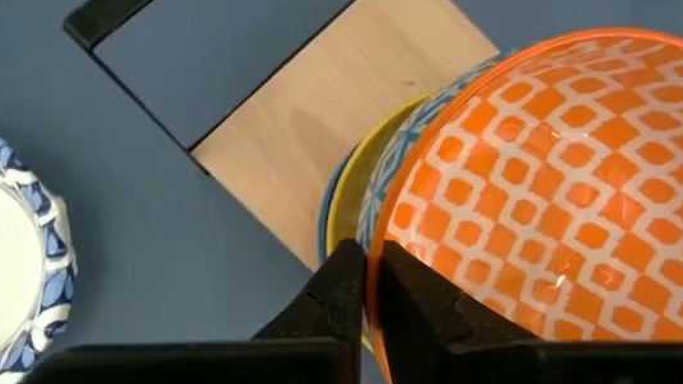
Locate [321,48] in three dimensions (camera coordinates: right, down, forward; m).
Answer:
(-0.013, -0.091, 0.260)

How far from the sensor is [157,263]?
0.27 m

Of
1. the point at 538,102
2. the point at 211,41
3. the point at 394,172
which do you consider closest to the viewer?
the point at 394,172

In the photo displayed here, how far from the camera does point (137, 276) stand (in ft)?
0.88

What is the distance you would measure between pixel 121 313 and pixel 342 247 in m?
0.22

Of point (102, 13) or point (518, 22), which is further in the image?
point (518, 22)

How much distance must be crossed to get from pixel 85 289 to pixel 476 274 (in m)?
0.24

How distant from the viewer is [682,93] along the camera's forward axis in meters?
0.12

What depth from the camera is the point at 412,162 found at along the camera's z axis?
3.83 inches

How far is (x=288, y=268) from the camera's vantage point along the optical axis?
28.6 cm

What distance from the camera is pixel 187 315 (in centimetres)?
27.0

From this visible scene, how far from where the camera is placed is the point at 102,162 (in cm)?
27.0

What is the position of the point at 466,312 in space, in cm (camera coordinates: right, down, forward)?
(2.0, 2.0, 6.8)

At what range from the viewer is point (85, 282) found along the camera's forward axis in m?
0.26

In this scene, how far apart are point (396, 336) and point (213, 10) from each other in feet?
0.94

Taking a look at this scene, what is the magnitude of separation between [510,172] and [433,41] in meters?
0.15

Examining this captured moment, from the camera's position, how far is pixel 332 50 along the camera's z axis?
261 millimetres

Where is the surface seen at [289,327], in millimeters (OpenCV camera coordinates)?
(-8, 20, 62)

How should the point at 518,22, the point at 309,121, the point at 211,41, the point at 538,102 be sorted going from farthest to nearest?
the point at 518,22, the point at 211,41, the point at 309,121, the point at 538,102

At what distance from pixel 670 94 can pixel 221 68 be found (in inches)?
10.09

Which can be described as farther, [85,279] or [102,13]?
[85,279]

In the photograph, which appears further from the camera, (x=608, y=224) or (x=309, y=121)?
(x=309, y=121)

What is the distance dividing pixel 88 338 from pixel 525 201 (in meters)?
0.27
